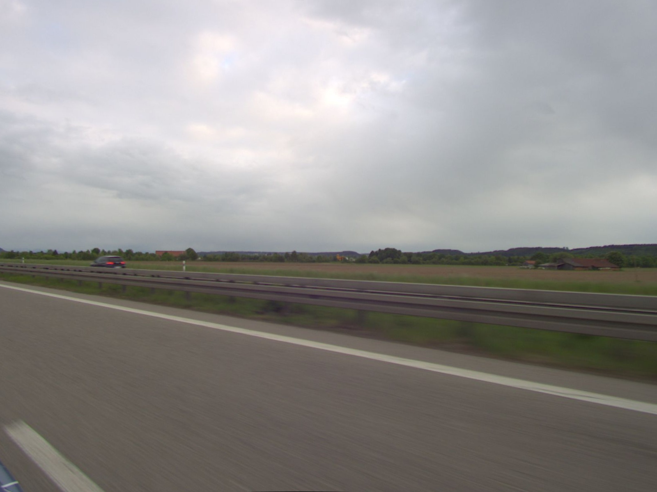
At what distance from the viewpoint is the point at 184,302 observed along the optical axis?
11.0m

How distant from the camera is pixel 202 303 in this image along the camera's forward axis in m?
11.4

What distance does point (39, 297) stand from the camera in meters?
13.4

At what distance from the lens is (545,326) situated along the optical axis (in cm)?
579

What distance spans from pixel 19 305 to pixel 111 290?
3922 mm

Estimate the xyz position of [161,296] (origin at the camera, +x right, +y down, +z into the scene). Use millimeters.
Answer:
(-4975, 1466, 11893)

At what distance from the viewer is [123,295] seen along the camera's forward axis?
12992 millimetres

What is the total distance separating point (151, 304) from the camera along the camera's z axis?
37.5 ft

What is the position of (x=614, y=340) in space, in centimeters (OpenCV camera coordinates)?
(414, 134, 625)

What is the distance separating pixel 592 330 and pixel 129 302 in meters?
11.6

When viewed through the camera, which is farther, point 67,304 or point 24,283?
point 24,283

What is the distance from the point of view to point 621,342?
625 cm

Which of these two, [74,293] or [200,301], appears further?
[74,293]

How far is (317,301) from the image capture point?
26.6 feet

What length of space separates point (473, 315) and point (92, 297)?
12.6 m

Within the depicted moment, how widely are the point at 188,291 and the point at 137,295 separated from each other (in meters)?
3.27

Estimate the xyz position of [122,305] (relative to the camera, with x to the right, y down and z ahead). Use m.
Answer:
(-5.96, 1.66, 11.47)

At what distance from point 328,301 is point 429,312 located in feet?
6.84

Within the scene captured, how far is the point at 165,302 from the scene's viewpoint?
11568 millimetres

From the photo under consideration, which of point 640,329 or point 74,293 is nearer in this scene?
point 640,329

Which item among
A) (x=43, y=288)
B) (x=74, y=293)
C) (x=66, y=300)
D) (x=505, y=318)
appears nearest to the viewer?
(x=505, y=318)

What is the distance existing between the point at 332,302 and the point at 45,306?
28.6 ft

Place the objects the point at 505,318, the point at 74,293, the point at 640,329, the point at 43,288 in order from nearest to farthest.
the point at 640,329, the point at 505,318, the point at 74,293, the point at 43,288
